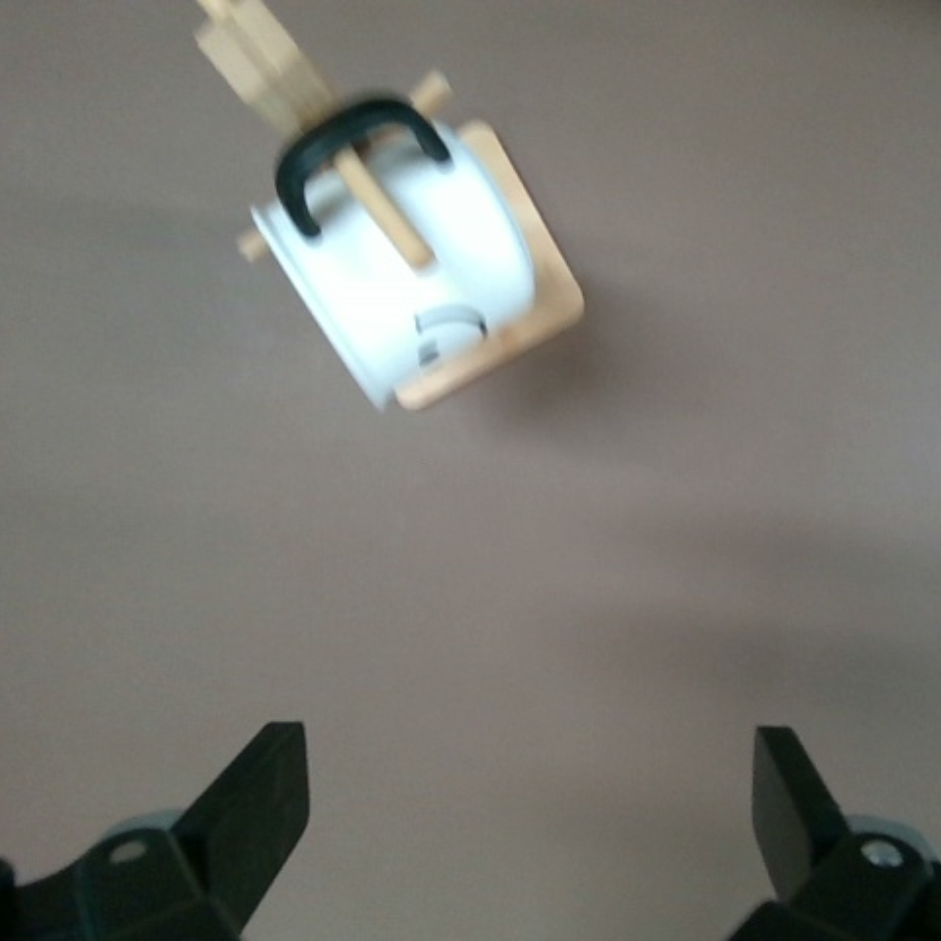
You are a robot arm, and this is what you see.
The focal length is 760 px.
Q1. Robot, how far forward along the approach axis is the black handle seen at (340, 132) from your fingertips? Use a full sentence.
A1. The forward offset of the black handle seen at (340, 132) from the gripper's fingertips along the gripper's pointing direction is 11.0 cm.

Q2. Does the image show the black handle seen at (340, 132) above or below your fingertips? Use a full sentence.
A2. The black handle seen at (340, 132) appears above the fingertips in the image.

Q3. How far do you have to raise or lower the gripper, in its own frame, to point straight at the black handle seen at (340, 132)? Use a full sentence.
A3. In gripper coordinates, the vertical correction needed to align with the black handle seen at (340, 132) is 17.2 cm up.

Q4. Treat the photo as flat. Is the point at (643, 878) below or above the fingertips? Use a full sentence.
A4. The point at (643, 878) appears below the fingertips in the photo.

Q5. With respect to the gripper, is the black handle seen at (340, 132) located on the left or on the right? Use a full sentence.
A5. To center on the black handle seen at (340, 132), the arm must translate left.

